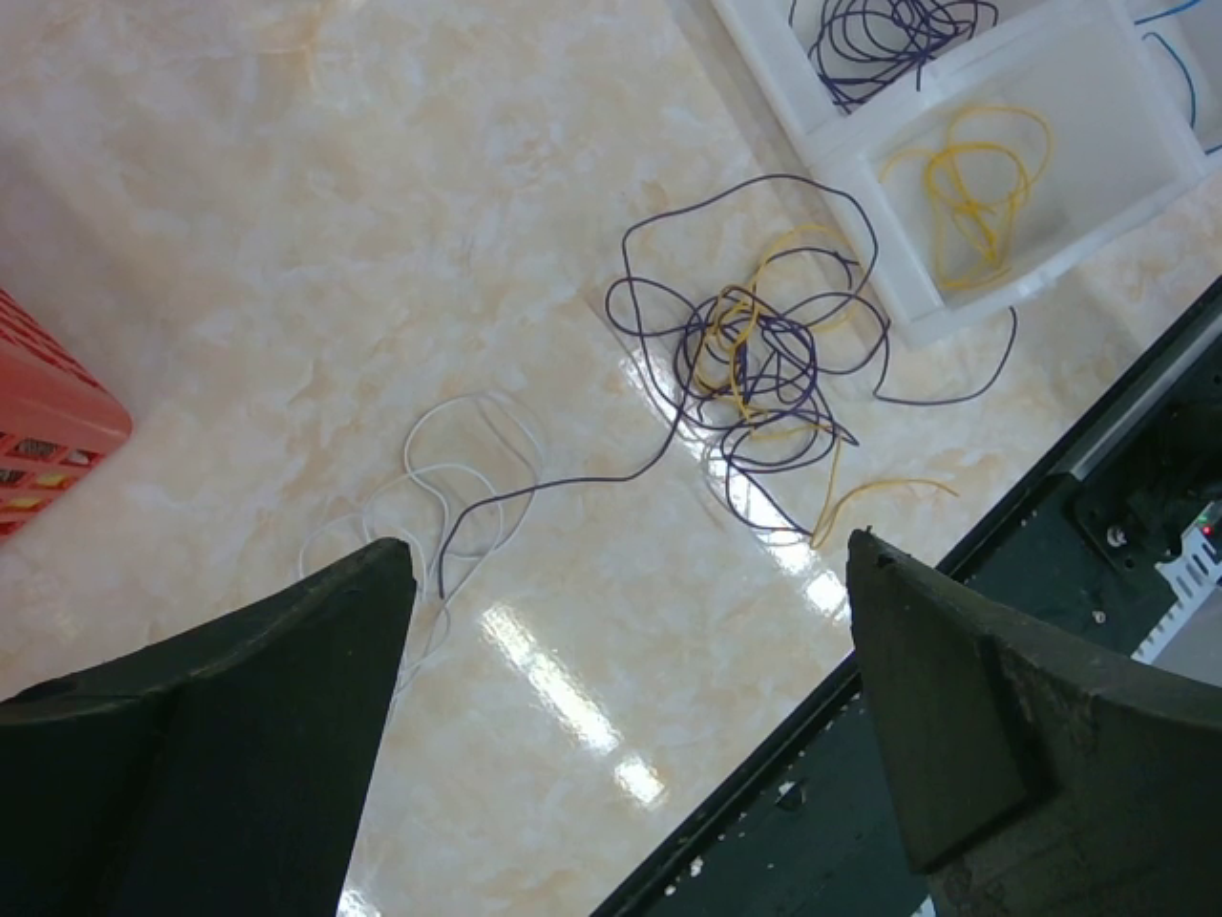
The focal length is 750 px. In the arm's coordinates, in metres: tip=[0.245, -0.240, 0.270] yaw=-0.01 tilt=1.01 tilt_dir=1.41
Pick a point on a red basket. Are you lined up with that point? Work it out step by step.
Red basket: pixel (62, 425)
Going straight down, the gripper lands at: (521, 553)
Gap right in the image ≈ -0.176 m
Gap up in the image ≈ 0.047 m
Image right, in the arm's axes = (cos(yaw), sin(yaw)) = (cos(-0.01), sin(-0.01)) = (1.000, -0.010)
Image up, in the arm's axes = (-sin(yaw), cos(yaw)) = (0.010, 1.000)
Move = gap right × image right + gap up × image up = -0.176 × (1.000, -0.010) + 0.047 × (0.010, 1.000) = (-0.176, 0.049) m
Target = tip + move = (0.245, -0.240) + (-0.176, 0.049) = (0.069, -0.191) m
Distance to move = √((-0.176)² + 0.049²) = 0.183 m
Lined up (within 0.02 m)? 0.183 ≥ 0.02, so no
